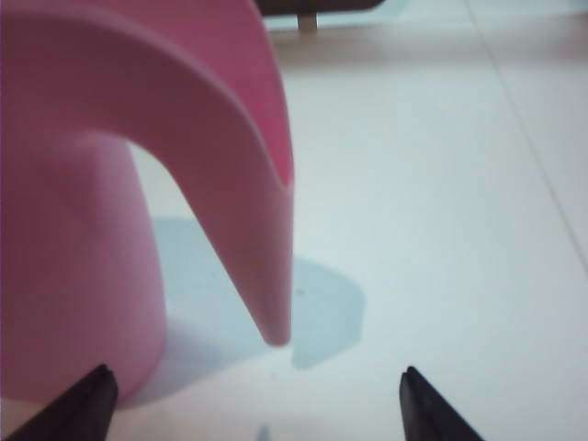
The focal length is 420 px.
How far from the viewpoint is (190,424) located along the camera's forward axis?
0.721 ft

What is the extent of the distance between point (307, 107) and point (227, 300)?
0.732 feet

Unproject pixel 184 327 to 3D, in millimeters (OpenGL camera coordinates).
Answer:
(-71, -67, -260)

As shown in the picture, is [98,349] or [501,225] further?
[501,225]

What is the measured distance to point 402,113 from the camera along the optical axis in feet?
1.281

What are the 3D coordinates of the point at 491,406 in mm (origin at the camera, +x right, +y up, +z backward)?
(97, -94, -212)

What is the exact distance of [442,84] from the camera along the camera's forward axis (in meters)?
0.417

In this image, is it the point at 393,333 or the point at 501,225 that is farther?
the point at 501,225

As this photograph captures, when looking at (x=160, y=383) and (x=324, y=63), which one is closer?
(x=160, y=383)

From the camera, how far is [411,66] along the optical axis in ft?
1.460

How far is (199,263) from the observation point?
293 mm

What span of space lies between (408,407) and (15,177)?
11.3 cm

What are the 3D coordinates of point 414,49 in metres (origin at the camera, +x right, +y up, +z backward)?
(0.130, 0.191, -0.471)

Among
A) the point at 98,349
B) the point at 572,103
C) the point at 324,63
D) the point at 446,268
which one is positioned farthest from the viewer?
the point at 324,63

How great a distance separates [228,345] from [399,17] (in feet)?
1.518

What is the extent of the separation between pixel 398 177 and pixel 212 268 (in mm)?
160

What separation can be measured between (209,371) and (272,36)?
42.9cm

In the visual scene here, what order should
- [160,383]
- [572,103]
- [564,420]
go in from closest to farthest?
1. [564,420]
2. [160,383]
3. [572,103]

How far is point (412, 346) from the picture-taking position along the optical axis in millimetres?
237

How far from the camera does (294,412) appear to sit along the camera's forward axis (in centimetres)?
21.9

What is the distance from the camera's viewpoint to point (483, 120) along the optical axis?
371 mm

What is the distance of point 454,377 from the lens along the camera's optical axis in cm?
22.4

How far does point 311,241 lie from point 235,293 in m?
0.065
